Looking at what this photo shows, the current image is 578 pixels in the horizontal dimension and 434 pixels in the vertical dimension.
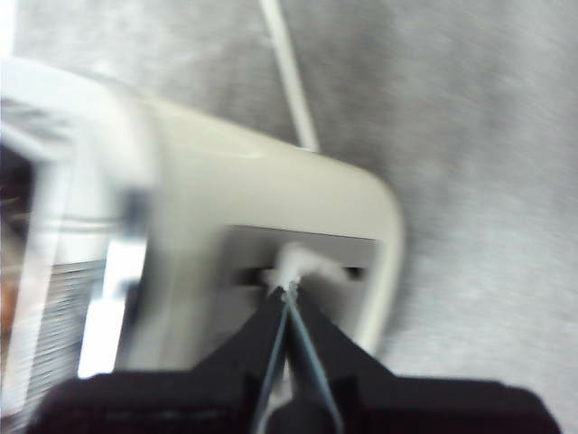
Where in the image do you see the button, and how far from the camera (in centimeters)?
[302, 263], 15.8 centimeters

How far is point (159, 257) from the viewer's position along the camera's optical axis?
115mm

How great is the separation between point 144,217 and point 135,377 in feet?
0.21

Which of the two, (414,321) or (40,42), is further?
(40,42)

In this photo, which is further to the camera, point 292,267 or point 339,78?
point 339,78

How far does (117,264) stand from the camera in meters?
0.12

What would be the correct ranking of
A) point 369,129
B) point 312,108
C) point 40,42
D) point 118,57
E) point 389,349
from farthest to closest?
point 40,42 > point 118,57 > point 312,108 > point 369,129 > point 389,349

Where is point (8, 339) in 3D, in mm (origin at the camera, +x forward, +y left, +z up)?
(157, 111, -48)

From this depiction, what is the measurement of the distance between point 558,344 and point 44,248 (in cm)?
22.6

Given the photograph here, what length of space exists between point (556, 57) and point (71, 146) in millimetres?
225

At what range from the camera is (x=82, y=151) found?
0.13 m

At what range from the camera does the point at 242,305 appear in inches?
5.51

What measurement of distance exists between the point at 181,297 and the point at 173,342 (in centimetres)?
1.5

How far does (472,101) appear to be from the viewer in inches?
9.11

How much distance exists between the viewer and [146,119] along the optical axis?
120mm

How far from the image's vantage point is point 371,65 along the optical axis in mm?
275

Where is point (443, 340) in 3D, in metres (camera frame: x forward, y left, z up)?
(0.231, -0.083, -0.071)

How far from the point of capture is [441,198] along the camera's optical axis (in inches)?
9.38
